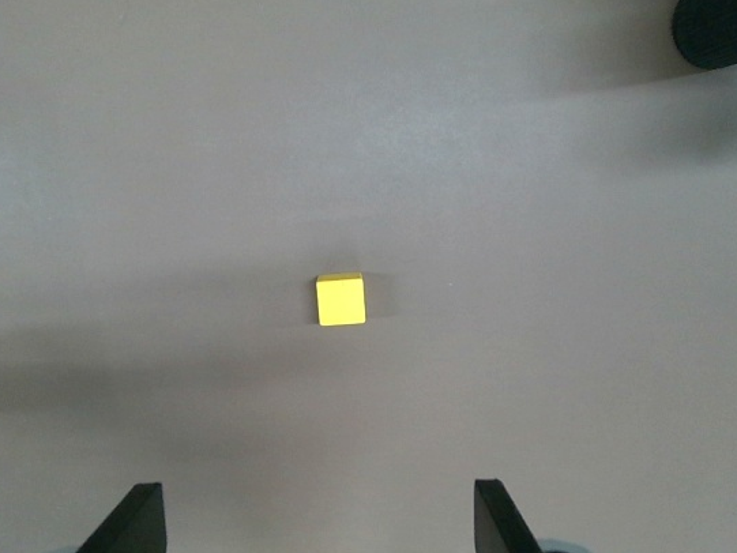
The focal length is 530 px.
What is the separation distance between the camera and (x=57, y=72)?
1.836ft

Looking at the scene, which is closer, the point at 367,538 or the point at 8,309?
the point at 8,309

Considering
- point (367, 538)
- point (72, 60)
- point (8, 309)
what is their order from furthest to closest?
point (367, 538) → point (8, 309) → point (72, 60)

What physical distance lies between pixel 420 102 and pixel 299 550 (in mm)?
569

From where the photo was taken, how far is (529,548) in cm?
11.2

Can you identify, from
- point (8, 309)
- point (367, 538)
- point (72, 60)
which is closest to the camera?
point (72, 60)

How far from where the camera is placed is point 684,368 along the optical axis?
643mm

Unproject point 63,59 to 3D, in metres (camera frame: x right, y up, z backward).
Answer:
(-0.325, 0.231, -0.558)

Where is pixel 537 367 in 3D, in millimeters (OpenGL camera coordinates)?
(203, -110, -636)

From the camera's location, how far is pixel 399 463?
25.53 inches

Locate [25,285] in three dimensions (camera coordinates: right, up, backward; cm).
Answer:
(-39.6, -1.0, -59.3)

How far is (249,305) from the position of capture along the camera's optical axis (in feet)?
1.999

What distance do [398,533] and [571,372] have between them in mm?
299

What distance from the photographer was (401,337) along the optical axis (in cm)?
62.2

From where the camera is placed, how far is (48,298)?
0.597 meters

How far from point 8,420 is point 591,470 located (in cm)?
72.5

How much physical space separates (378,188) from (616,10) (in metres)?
0.315

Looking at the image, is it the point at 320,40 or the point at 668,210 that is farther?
the point at 668,210

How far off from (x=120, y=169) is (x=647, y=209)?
23.44 inches

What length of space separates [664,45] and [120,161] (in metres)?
0.606

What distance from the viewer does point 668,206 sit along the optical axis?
611 mm

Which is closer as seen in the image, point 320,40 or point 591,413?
point 320,40

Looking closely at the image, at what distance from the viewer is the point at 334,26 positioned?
0.566 meters
